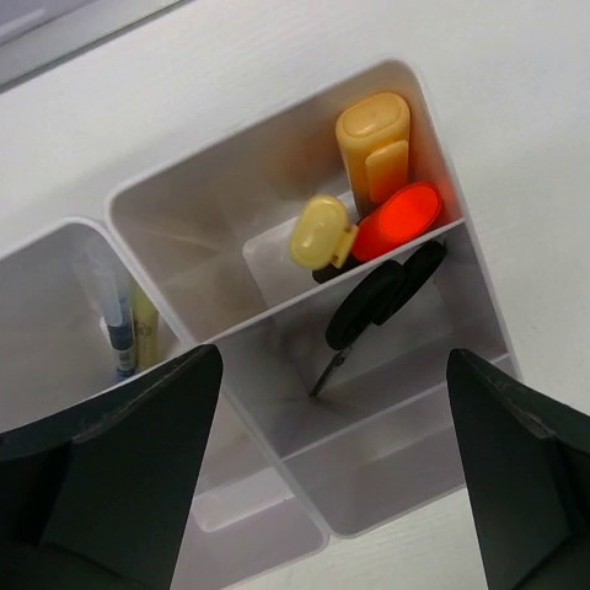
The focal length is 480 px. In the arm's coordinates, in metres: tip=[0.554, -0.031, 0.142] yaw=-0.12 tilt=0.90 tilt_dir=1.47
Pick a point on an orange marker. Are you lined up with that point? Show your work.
Orange marker: at (396, 221)
Going straight down, the gripper lands at: (340, 347)
Error right in the picture: about 0.020 m
Error up in the picture: about 0.044 m
Picture right, in the arm's axes = (cos(yaw), sin(yaw)) = (cos(-0.12), sin(-0.12)) = (0.993, -0.120)
Picture up, in the arm's axes = (-sin(yaw), cos(yaw)) = (0.120, 0.993)
Move = error right * picture right + error up * picture up = 0.020 * (0.993, -0.120) + 0.044 * (0.120, 0.993) = (0.025, 0.041) m
Target = tip + move = (0.554, -0.031) + (0.025, 0.041) = (0.579, 0.010) m
Length of the move = sqrt(0.025^2 + 0.041^2) = 0.048 m
Lined up (within 0.02 m)? 0.048 >= 0.02, so no
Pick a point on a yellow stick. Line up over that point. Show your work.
Yellow stick: at (375, 141)
Going straight down, the gripper lands at: (340, 347)
Error right in the picture: about 0.013 m
Error up in the picture: about 0.065 m
Picture right, in the arm's axes = (cos(yaw), sin(yaw)) = (cos(-0.12), sin(-0.12)) = (0.993, -0.120)
Picture up, in the arm's axes = (-sin(yaw), cos(yaw)) = (0.120, 0.993)
Move = error right * picture right + error up * picture up = 0.013 * (0.993, -0.120) + 0.065 * (0.120, 0.993) = (0.021, 0.063) m
Target = tip + move = (0.554, -0.031) + (0.021, 0.063) = (0.575, 0.032) m
Length of the move = sqrt(0.021^2 + 0.063^2) = 0.066 m
Lined up before moving (within 0.02 m)? 0.066 >= 0.02, so no
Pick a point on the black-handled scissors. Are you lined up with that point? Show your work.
Black-handled scissors: at (381, 295)
Going straight down, the gripper lands at: (340, 347)
Error right in the picture: about 0.016 m
Error up in the picture: about 0.020 m
Picture right, in the arm's axes = (cos(yaw), sin(yaw)) = (cos(-0.12), sin(-0.12)) = (0.993, -0.120)
Picture up, in the arm's axes = (-sin(yaw), cos(yaw)) = (0.120, 0.993)
Move = error right * picture right + error up * picture up = 0.016 * (0.993, -0.120) + 0.020 * (0.120, 0.993) = (0.018, 0.018) m
Target = tip + move = (0.554, -0.031) + (0.018, 0.018) = (0.572, -0.013) m
Length of the move = sqrt(0.018^2 + 0.018^2) = 0.025 m
Lined up (within 0.02 m)? 0.025 >= 0.02, so no
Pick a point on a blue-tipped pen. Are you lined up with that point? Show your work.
Blue-tipped pen: at (117, 332)
Going straight down, the gripper lands at: (340, 347)
Error right in the picture: about -0.088 m
Error up in the picture: about 0.005 m
Picture right, in the arm's axes = (cos(yaw), sin(yaw)) = (cos(-0.12), sin(-0.12)) = (0.993, -0.120)
Picture up, in the arm's axes = (-sin(yaw), cos(yaw)) = (0.120, 0.993)
Move = error right * picture right + error up * picture up = -0.088 * (0.993, -0.120) + 0.005 * (0.120, 0.993) = (-0.087, 0.016) m
Target = tip + move = (0.554, -0.031) + (-0.087, 0.016) = (0.467, -0.015) m
Length of the move = sqrt((-0.087)^2 + 0.016^2) = 0.088 m
Lined up (within 0.02 m)? 0.088 >= 0.02, so no
